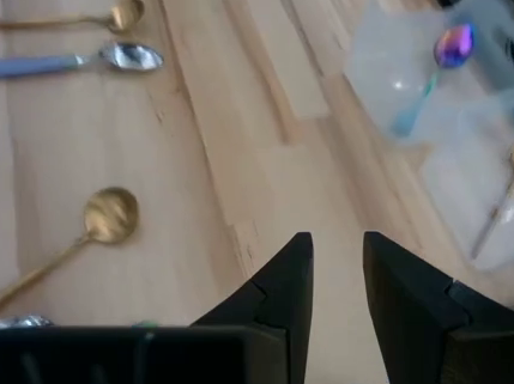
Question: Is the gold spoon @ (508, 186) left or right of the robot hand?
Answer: Should be right.

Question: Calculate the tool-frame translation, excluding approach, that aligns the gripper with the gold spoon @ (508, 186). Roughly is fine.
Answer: Go 209 mm to the right and 99 mm down.

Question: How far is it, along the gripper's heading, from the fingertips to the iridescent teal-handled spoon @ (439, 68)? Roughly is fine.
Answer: Looks like 402 mm.

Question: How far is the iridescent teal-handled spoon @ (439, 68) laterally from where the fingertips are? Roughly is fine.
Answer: Just about 153 mm to the right.

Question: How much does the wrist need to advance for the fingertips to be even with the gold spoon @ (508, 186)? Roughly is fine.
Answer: I'd say 298 mm.

